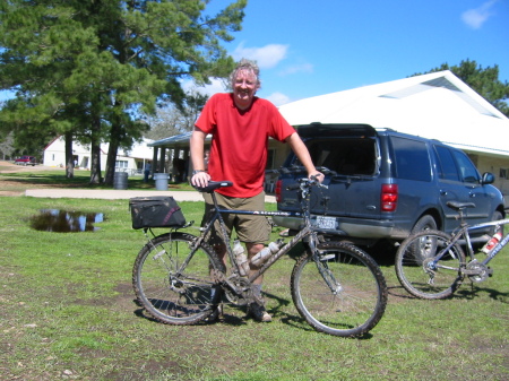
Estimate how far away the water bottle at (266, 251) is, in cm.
396.7
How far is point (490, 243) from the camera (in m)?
5.47
